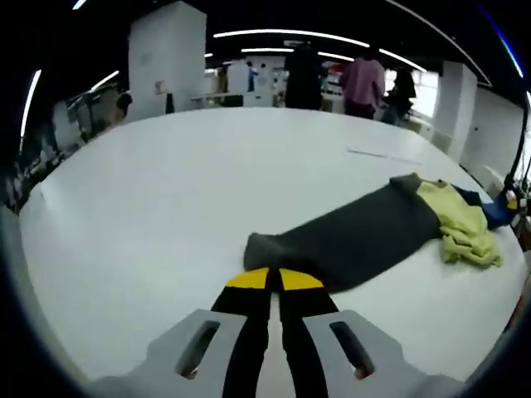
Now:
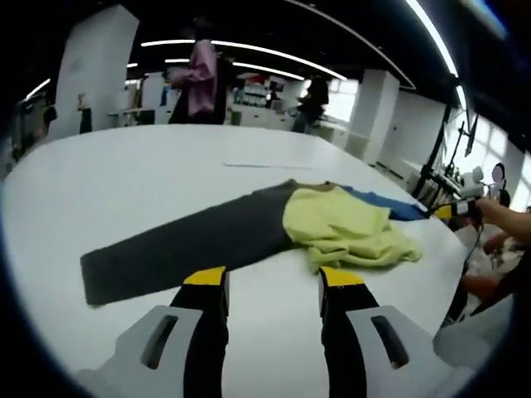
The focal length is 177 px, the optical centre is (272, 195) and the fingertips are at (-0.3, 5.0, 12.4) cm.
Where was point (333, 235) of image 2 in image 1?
[463, 228]
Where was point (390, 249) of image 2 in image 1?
[489, 250]
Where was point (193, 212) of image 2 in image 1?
[352, 200]
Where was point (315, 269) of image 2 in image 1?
[447, 257]
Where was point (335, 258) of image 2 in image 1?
[461, 251]
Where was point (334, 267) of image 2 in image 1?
[455, 259]
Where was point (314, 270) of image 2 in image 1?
[446, 258]
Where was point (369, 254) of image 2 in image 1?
[477, 252]
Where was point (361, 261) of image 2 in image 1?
[473, 257]
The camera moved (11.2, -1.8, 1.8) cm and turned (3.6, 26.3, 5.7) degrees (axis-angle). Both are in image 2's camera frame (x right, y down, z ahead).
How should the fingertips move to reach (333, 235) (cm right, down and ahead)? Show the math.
In image 1: (463, 228)
Lens distortion: too large to triangulate
Depth ≈ 25.4 cm
Right of the camera ≈ 9.2 cm
Down from the camera ≈ 6.0 cm
From the fingertips = (right, down, depth) - fingertips = (9.2, 6.0, 25.4) - (-0.3, 5.0, 12.4) = (9.5, 1.0, 13.0) cm
Would the fingertips close on that exact spot? no
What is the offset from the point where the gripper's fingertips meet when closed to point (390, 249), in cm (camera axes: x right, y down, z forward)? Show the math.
In image 1: (489, 250)
Lens distortion: too large to triangulate
Depth ≈ 24.2 cm
Right of the camera ≈ 20.0 cm
Down from the camera ≈ 9.2 cm
From the fingertips = (right, down, depth) - fingertips = (20.0, 9.2, 24.2) - (-0.3, 5.0, 12.4) = (20.3, 4.2, 11.8) cm
Would the fingertips close on that exact spot? no
